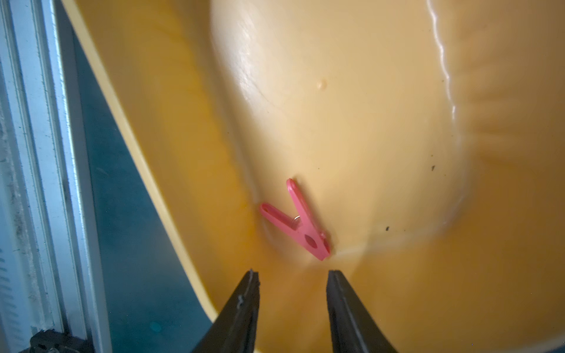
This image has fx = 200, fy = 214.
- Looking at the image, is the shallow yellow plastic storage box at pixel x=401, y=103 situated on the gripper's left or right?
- Right
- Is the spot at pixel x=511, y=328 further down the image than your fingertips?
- Yes
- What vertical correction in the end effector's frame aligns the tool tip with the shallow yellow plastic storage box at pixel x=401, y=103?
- Up: 0.069 metres
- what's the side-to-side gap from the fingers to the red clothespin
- Right: 0.006 metres
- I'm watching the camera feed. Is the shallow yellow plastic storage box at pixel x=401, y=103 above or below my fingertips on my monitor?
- Above
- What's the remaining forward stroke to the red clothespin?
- 0.050 metres
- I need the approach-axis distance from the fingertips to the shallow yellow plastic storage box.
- 0.067 metres
